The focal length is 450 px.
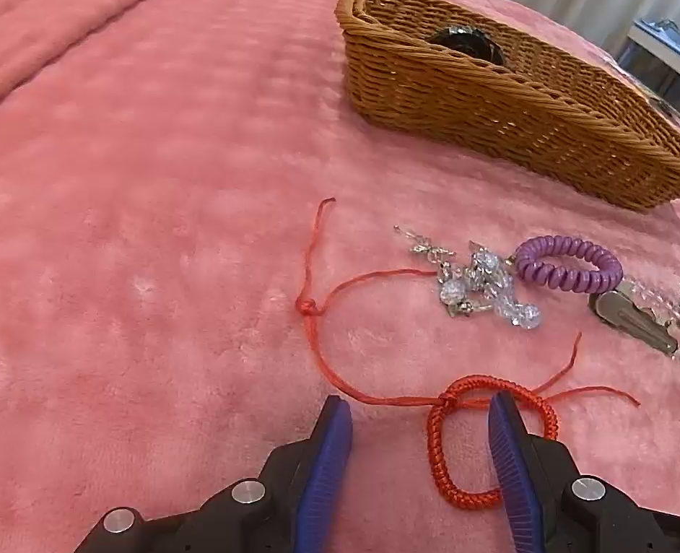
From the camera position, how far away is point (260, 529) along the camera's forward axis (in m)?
0.069

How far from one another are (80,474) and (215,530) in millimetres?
48

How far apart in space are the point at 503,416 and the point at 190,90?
8.80 inches

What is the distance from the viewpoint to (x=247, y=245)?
154mm

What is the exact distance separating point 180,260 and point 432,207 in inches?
4.51

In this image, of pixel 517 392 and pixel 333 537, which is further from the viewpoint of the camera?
pixel 517 392

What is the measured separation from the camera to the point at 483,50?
25.3cm

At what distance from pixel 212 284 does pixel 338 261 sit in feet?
0.153

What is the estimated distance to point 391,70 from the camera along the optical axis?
0.210 m

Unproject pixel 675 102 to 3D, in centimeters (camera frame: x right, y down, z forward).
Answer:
(173.0, -97.9, 174.0)

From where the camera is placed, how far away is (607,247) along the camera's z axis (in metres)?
0.224

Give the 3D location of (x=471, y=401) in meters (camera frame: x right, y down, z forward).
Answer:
(0.040, 0.039, 0.131)

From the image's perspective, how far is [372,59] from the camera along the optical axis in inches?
8.20

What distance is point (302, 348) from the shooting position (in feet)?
0.430

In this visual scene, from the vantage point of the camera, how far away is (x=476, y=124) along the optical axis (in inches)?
9.43

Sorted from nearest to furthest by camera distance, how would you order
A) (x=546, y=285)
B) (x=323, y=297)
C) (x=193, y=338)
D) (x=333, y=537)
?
(x=333, y=537), (x=193, y=338), (x=323, y=297), (x=546, y=285)

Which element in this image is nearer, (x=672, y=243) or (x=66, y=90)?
(x=66, y=90)
